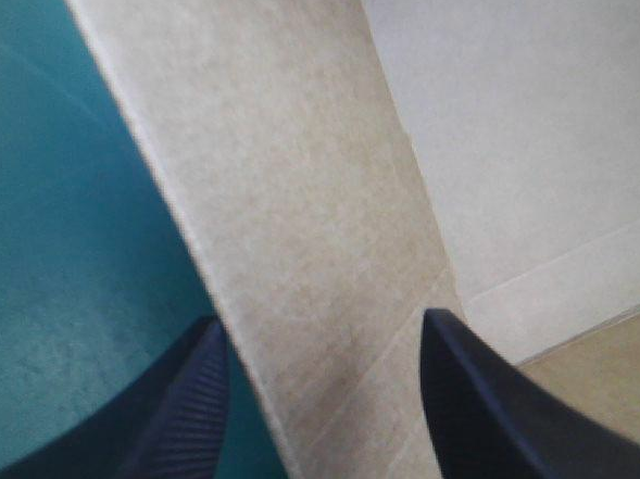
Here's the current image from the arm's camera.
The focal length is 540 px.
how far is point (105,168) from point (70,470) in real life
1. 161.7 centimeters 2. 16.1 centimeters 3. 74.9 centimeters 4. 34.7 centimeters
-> 2
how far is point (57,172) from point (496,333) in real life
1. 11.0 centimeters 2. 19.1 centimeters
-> 2
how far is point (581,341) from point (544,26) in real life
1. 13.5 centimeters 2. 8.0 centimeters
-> 1
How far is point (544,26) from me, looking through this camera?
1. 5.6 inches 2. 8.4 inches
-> 2
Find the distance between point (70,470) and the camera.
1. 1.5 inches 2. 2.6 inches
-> 2
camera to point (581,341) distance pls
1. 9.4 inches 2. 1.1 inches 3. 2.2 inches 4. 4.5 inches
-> 1
